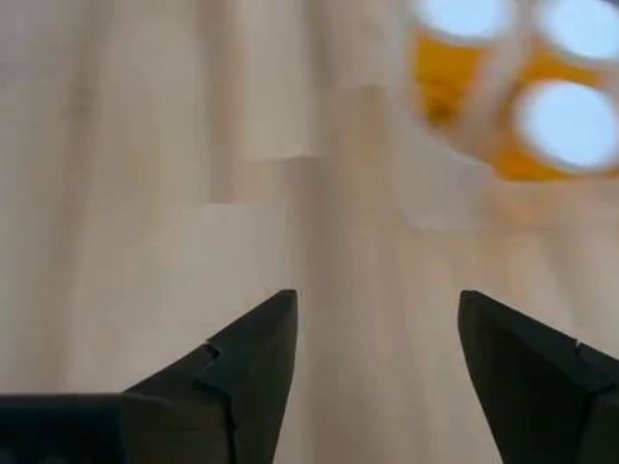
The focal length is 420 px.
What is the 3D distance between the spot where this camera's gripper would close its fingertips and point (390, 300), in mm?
109

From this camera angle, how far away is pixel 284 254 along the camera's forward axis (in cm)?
22.6

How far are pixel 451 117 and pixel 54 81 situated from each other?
0.825ft

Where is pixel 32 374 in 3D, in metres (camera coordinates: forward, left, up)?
(0.205, 0.128, -0.066)

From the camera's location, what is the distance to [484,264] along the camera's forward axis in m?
0.219

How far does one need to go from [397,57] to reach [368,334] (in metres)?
0.190

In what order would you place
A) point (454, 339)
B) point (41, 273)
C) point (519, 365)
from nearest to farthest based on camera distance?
point (519, 365)
point (454, 339)
point (41, 273)

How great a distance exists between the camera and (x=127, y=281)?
222 millimetres

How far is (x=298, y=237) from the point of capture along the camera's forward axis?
0.229m

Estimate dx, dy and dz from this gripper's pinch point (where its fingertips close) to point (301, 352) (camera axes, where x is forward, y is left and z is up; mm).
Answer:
(96, 24, -39)

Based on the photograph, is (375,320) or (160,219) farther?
(160,219)

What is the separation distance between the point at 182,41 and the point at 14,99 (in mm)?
109

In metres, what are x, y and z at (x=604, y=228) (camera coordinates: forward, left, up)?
(0.225, -0.168, 0.002)

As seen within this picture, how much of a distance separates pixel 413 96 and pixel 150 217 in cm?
17.6

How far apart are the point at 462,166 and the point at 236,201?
13.3 cm

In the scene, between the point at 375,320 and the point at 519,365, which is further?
the point at 375,320

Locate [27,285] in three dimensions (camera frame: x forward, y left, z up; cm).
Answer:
(22.3, 14.2, -2.7)

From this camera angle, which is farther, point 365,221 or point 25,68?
point 25,68

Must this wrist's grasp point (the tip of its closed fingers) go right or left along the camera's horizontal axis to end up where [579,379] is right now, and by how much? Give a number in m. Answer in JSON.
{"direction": "right", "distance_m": 0.020}

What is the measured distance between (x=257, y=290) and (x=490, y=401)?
0.483ft

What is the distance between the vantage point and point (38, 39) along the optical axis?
29.7 cm

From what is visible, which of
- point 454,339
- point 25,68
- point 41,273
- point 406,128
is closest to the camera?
point 454,339

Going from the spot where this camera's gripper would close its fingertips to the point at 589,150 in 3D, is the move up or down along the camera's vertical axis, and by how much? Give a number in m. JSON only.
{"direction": "up", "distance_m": 0.053}

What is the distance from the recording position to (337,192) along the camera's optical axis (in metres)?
0.240

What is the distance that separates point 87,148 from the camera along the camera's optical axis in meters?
0.258

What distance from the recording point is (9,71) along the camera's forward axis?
28.5 cm

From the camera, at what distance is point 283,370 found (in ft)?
0.293
